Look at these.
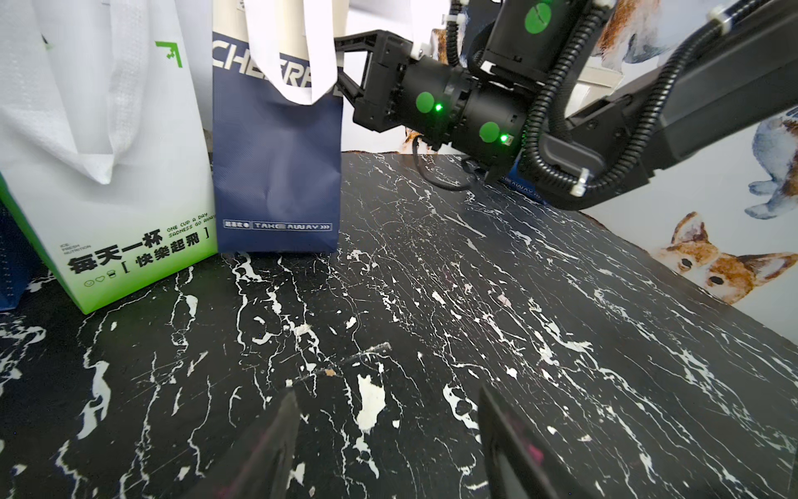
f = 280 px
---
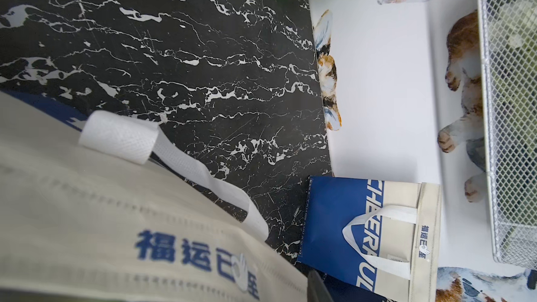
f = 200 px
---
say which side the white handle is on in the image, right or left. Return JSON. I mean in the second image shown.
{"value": "right"}
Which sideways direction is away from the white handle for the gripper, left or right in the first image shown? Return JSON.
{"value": "right"}
